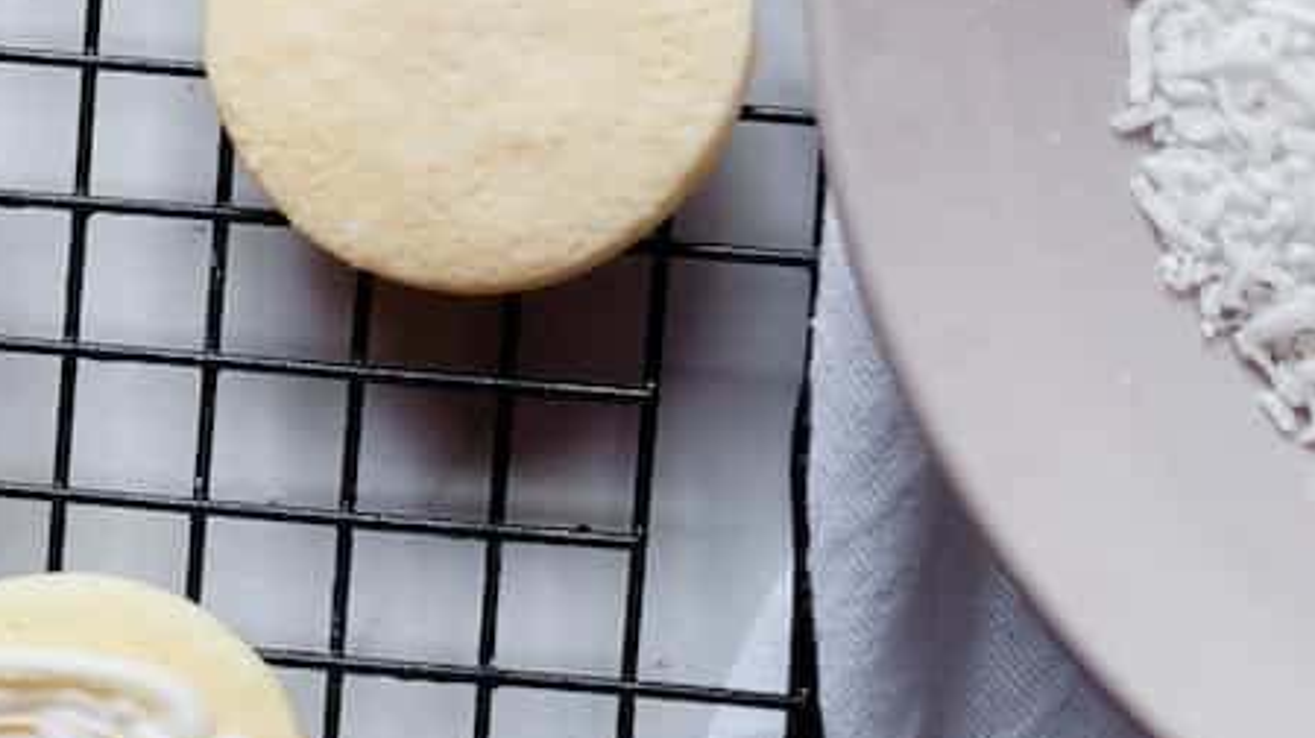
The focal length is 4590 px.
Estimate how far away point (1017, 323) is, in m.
0.407
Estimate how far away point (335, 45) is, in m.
0.435
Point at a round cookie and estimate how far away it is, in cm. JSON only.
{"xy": [478, 21], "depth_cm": 43.5}
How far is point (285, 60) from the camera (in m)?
0.435
